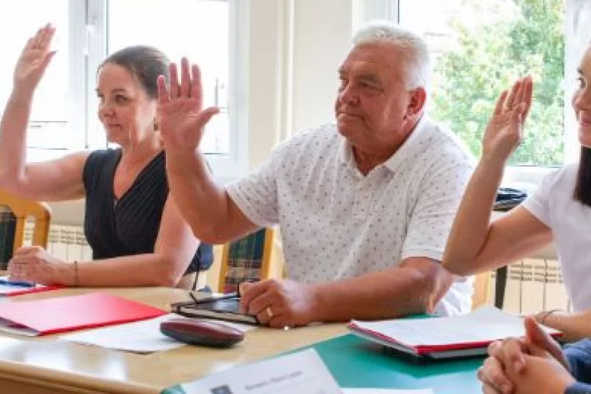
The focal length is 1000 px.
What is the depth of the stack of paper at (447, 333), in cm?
167.0
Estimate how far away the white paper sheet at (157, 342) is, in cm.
172.1
